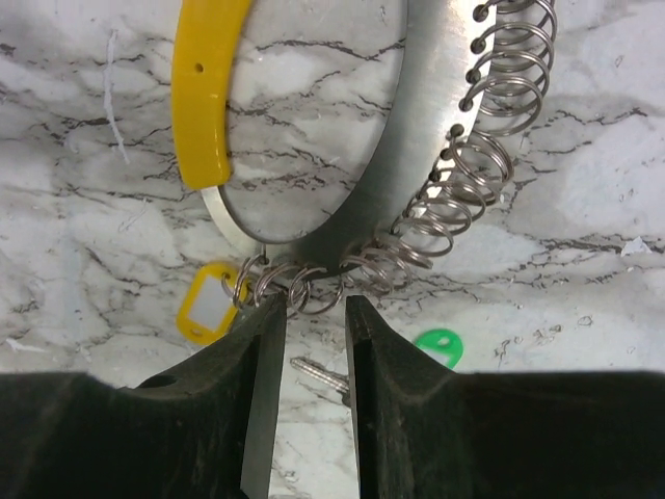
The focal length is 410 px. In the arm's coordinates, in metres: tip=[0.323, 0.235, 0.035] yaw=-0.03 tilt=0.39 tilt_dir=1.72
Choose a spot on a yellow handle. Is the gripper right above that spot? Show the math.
Yellow handle: at (211, 23)
Where the gripper would land: (319, 277)
Offset right in the picture ≈ -0.031 m
Offset up in the picture ≈ 0.089 m
Picture right, in the arm's axes = (cos(yaw), sin(yaw)) = (cos(-0.03), sin(-0.03)) = (1.000, -0.030)
Picture up, in the arm's axes = (-sin(yaw), cos(yaw)) = (0.030, 1.000)
Move = offset right × picture right + offset up × picture up = -0.031 × (1.000, -0.030) + 0.089 × (0.030, 1.000) = (-0.028, 0.090) m
Goal = tip + move = (0.323, 0.235) + (-0.028, 0.090) = (0.295, 0.325) m
Distance to move = √((-0.028)² + 0.090²) = 0.094 m
Lined up (within 0.02 m)? 0.094 ≥ 0.02, so no
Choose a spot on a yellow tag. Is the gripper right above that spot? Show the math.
Yellow tag: at (206, 314)
Where the gripper would land: (319, 277)
Offset right in the picture ≈ -0.050 m
Offset up in the picture ≈ -0.023 m
Picture right, in the arm's axes = (cos(yaw), sin(yaw)) = (cos(-0.03), sin(-0.03)) = (1.000, -0.030)
Picture up, in the arm's axes = (-sin(yaw), cos(yaw)) = (0.030, 1.000)
Move = offset right × picture right + offset up × picture up = -0.050 × (1.000, -0.030) + (-0.023) × (0.030, 1.000) = (-0.051, -0.021) m
Goal = tip + move = (0.323, 0.235) + (-0.051, -0.021) = (0.272, 0.214) m
Distance to move = √((-0.051)² + (-0.021)²) = 0.055 m
Lined up (within 0.02 m)? 0.055 ≥ 0.02, so no
